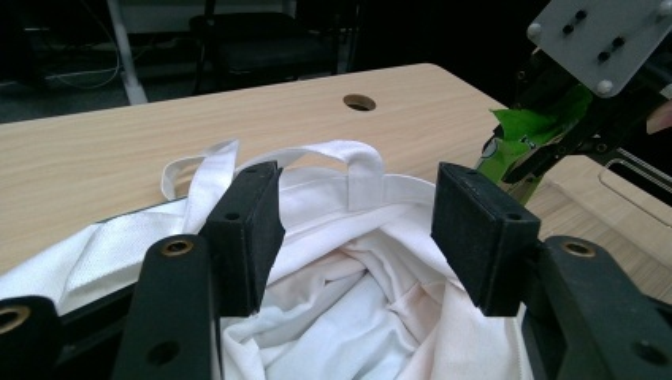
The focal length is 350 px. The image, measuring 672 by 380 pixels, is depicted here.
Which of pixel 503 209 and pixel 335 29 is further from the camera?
pixel 335 29

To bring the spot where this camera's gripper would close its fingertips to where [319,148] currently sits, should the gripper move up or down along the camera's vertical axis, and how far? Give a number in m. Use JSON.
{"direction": "up", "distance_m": 0.033}

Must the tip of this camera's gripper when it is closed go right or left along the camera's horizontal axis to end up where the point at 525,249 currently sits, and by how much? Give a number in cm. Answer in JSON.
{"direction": "right", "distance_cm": 3.3}

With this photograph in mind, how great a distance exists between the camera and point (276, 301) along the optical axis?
0.234m

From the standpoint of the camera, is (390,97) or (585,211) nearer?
(585,211)

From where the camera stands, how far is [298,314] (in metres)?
0.233

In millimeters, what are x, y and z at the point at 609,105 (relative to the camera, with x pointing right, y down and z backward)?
(160, -50, -199)

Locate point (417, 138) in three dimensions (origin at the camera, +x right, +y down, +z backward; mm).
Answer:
(109, -69, -460)

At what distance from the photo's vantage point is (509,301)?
0.082 m

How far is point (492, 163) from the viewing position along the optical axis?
0.853 ft

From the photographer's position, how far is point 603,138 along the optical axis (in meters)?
0.214

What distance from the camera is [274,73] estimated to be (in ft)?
3.491

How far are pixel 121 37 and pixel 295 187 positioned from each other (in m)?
1.488

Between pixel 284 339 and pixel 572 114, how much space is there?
0.248 metres

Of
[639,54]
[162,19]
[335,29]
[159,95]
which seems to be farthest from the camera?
[159,95]

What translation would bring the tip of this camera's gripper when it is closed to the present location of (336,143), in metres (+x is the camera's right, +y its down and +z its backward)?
(-0.009, -0.037, -0.104)

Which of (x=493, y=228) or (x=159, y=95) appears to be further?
(x=159, y=95)

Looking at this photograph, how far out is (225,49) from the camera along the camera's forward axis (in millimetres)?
1015

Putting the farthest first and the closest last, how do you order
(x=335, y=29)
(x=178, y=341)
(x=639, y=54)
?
(x=335, y=29) > (x=639, y=54) > (x=178, y=341)

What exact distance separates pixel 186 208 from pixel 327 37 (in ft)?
3.776

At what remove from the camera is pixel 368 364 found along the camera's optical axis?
22.0 centimetres

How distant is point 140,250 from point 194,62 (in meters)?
1.893

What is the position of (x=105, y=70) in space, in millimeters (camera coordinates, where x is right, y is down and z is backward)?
(-1062, -552, -1573)

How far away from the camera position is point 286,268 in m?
0.223

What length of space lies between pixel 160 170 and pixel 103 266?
21.7 centimetres

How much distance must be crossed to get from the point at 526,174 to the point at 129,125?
1.297ft

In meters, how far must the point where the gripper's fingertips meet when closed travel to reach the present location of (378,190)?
0.121
